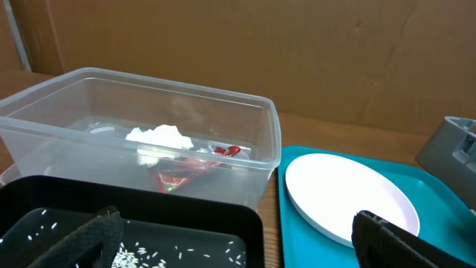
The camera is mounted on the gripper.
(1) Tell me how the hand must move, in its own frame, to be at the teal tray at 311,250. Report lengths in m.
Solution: 0.085 m to the right, 0.173 m down and 0.122 m forward in the gripper frame.
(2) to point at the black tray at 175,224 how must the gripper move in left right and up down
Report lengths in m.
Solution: Roughly 0.072 m to the left and 0.142 m down.
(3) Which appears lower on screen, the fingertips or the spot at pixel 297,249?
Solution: In the photo, the spot at pixel 297,249 appears lower than the fingertips.
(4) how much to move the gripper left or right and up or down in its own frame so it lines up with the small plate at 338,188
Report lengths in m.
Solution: Aligning the claw with the small plate at 338,188 in the end effector's frame takes 0.156 m to the right and 0.170 m down.
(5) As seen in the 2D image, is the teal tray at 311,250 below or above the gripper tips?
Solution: The teal tray at 311,250 appears below the gripper tips in the 2D image.
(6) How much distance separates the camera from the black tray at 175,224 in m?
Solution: It's 0.277 m away.
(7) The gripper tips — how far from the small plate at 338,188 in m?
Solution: About 0.327 m straight-line.
